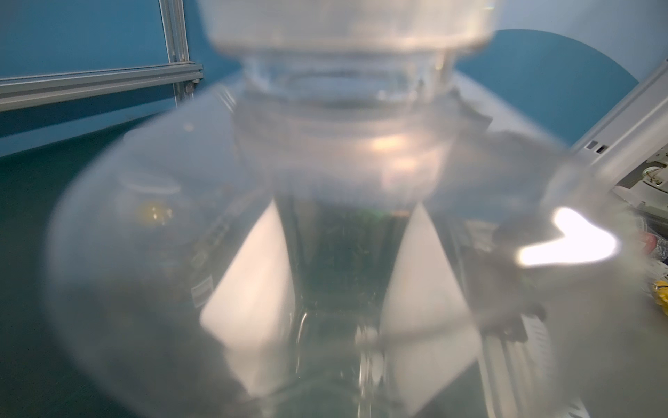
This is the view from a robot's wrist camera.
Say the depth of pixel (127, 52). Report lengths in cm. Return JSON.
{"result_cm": 48.2}
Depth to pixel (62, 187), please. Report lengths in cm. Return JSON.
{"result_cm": 33.4}
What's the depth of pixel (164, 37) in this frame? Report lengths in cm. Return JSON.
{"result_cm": 53.6}
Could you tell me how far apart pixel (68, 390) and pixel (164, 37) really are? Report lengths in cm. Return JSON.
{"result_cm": 65.1}
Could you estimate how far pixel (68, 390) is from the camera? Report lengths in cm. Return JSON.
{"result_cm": 17.6}
